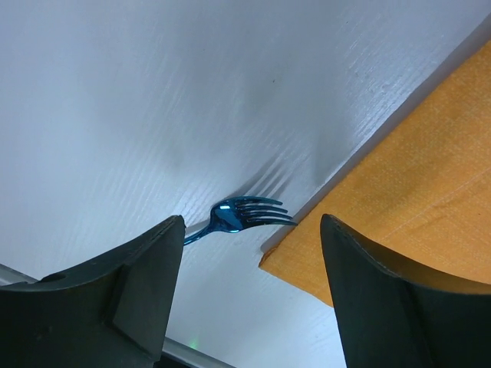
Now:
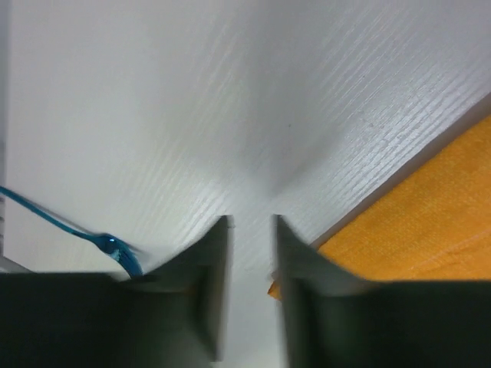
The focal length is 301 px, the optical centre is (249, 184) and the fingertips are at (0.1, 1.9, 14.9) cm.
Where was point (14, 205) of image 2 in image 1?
out of view
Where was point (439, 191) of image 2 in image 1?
[424, 141]
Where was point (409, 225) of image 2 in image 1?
[396, 180]
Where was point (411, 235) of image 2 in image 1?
[399, 191]
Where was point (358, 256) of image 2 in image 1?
[348, 218]
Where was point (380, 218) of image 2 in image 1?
[368, 175]
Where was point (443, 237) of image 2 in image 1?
[430, 190]
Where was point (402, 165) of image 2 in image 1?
[388, 117]
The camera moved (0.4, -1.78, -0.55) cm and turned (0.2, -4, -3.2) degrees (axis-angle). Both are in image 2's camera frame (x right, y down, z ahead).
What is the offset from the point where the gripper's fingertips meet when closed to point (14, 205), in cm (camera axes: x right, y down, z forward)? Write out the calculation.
Match in image 1: out of view, so can't triangulate
Depth by eye ≈ 22.9 cm
Right of the camera ≈ -18.2 cm
Down from the camera ≈ 1.6 cm
From the fingertips = (right, down, depth) - fingertips = (-18.2, 1.6, 22.9) - (0.1, 1.9, 14.9) = (-18.3, -0.3, 8.0) cm
Would closing now pinch that exact spot? no
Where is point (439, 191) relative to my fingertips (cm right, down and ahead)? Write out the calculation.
Match in image 1: (424, 141)
Lens distortion: small
Corrected for the turn = (424, 141) rotated by (-0.2, 4, 3.2) degrees = (456, 151)
Parallax in y = 151 - 191 = -40 px
Pixels from centre = 151 - 184 = -33 px
Depth = (focal length · move down - pixels from centre · move ahead) / parallax = (301 · (-1.78) - (-33) · (-0.55)) / (-40) = (-535.78 - 18.15) / (-40) = -553.93 / (-40) = 13.8 cm
Right of the camera = (x - centre x) · depth / focal length = (439 - 249) · 13.8 / 301 = 8.7 cm
Down from the camera = (y - centre y) · depth / focal length = (191 - 184) · 13.8 / 301 = 0.3 cm
From the fingertips = (right, down, depth) - fingertips = (8.7, 0.3, 13.8) - (0.1, 1.9, 14.9) = (8.6, -1.6, -1.1) cm
Would closing now pinch that exact spot? no
